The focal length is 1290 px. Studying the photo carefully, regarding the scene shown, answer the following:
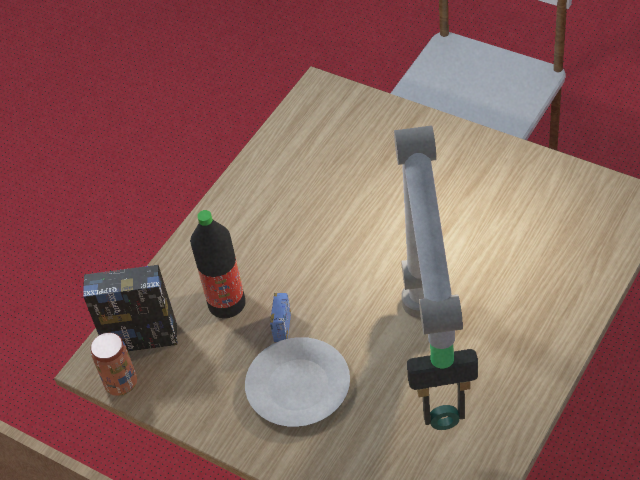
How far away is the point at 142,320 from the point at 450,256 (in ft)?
2.37

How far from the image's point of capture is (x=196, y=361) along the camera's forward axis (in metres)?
2.86

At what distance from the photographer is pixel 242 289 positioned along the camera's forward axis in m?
2.91

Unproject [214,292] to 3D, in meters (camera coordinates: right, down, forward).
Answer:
(-0.234, 0.116, 2.856)

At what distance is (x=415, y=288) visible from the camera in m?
2.81

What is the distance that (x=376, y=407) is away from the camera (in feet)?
8.99

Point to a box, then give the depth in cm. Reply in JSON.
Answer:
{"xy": [280, 317], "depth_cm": 282.2}

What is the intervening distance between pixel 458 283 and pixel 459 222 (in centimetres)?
18.1

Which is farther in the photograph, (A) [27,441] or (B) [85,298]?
(B) [85,298]

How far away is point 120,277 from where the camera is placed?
9.035 feet

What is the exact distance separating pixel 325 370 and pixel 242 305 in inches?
10.37

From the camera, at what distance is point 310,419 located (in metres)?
2.72

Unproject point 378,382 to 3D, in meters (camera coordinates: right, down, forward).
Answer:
(0.126, 0.308, 2.780)

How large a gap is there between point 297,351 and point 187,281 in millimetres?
344

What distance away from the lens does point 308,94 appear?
3.37 m

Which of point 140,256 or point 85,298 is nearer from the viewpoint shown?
point 85,298

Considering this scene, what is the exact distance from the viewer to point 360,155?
3.21 metres

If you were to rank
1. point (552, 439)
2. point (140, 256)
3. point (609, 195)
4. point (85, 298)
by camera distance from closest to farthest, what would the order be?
1. point (85, 298)
2. point (609, 195)
3. point (552, 439)
4. point (140, 256)
